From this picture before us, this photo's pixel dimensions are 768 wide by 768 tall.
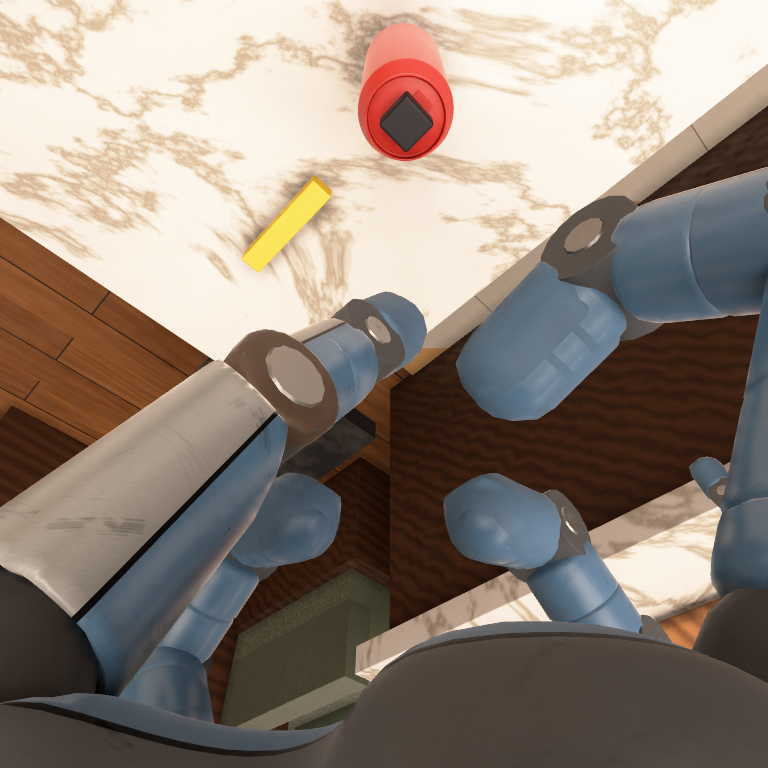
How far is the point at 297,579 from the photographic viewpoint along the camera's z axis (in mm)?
1954

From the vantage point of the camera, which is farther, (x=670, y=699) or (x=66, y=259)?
(x=66, y=259)

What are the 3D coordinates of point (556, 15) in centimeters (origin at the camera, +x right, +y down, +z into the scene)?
(14.6, -31.2, 49.3)

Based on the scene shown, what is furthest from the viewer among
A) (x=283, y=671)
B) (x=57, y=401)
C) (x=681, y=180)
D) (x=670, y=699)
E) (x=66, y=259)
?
(x=57, y=401)

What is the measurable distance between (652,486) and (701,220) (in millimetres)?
1022

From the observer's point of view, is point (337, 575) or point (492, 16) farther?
point (337, 575)

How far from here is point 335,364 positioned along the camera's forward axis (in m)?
0.12

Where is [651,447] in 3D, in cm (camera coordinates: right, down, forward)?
(47.9, 11.4, 104.4)

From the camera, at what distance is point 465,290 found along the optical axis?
0.67 meters

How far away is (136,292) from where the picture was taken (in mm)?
671

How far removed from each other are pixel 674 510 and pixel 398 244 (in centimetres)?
60.9

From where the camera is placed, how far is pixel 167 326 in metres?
0.70

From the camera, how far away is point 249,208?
1.984 ft

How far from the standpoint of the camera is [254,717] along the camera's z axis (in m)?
1.75

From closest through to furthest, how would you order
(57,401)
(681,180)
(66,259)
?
(66,259) → (681,180) → (57,401)

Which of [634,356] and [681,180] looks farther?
[681,180]

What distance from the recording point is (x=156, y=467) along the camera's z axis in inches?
2.78

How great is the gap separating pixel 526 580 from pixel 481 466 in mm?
1214

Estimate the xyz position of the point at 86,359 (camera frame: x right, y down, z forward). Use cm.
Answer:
(-93.7, -7.7, 183.5)

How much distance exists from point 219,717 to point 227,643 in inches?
9.23

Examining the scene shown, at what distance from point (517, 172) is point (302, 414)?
1.792ft

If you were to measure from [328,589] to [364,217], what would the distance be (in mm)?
1492

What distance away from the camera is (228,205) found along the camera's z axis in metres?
0.60
